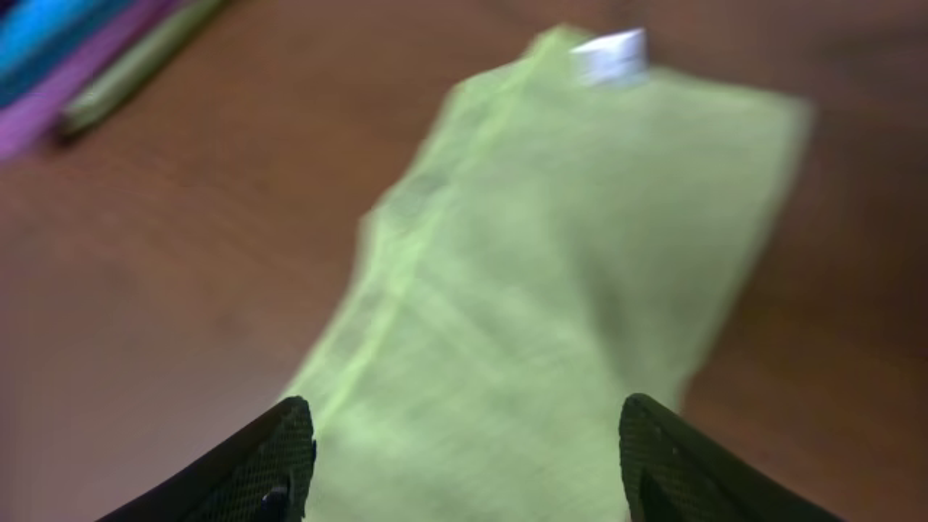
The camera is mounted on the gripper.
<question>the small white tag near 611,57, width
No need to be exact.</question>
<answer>3 cm</answer>
